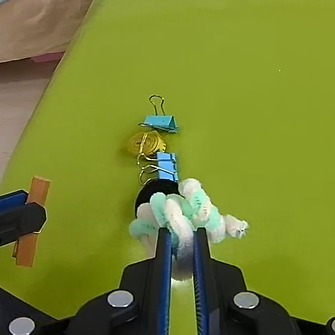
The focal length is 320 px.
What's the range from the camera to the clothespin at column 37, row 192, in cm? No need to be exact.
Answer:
The camera is 19 centimetres from the clothespin at column 37, row 192.
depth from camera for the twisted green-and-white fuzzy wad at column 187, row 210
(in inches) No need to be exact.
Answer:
Its depth is about 5 inches.
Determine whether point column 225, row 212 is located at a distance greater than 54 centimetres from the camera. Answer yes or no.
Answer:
No
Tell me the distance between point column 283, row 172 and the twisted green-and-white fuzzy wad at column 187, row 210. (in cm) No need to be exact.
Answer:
Straight line: 12 centimetres.
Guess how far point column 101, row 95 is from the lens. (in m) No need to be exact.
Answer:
Its depth is about 0.32 metres.
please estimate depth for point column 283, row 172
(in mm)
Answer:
Close to 219 millimetres.
